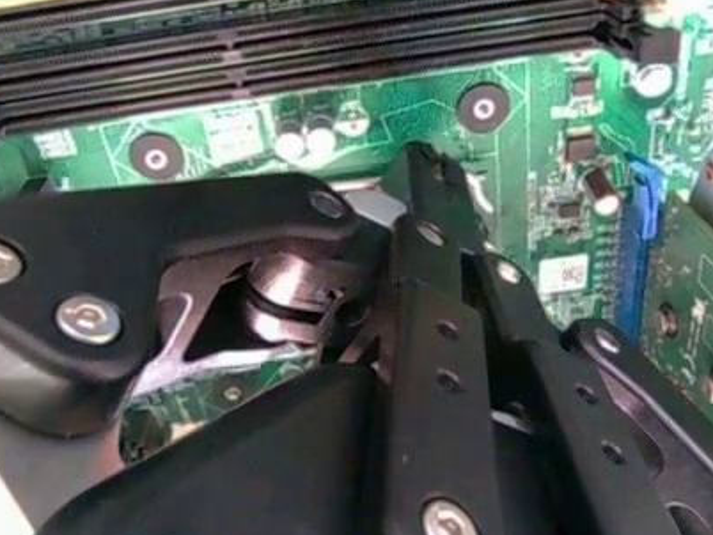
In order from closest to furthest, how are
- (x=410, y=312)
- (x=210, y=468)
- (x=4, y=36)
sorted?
(x=210, y=468) → (x=410, y=312) → (x=4, y=36)

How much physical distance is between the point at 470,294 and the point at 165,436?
5.02 inches

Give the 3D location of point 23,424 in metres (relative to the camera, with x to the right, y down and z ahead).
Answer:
(-0.033, 0.016, 0.072)

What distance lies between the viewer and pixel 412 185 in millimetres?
138

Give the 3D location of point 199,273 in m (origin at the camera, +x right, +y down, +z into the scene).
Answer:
(-0.021, 0.001, 0.095)

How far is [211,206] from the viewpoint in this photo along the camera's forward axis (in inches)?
3.91

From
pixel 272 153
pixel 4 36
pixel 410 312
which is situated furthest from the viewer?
pixel 272 153

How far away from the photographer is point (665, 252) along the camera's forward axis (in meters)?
0.162

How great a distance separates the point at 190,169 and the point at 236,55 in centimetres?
3.3

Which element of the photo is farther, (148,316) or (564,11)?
(564,11)

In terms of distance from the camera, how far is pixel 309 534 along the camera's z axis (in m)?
0.066

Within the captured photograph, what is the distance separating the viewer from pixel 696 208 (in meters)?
0.152

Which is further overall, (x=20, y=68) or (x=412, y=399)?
(x=20, y=68)

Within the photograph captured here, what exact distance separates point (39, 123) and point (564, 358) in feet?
0.381

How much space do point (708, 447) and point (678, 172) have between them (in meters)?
0.091

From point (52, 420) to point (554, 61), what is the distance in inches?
5.00

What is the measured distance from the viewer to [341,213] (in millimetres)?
116

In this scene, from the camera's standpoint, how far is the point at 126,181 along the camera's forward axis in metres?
0.165

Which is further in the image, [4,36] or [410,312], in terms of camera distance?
[4,36]

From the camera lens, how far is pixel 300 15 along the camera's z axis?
0.460 feet

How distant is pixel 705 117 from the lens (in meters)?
0.164

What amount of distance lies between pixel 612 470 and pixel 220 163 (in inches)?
4.44

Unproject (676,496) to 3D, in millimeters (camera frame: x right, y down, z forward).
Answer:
(46, 33, 101)
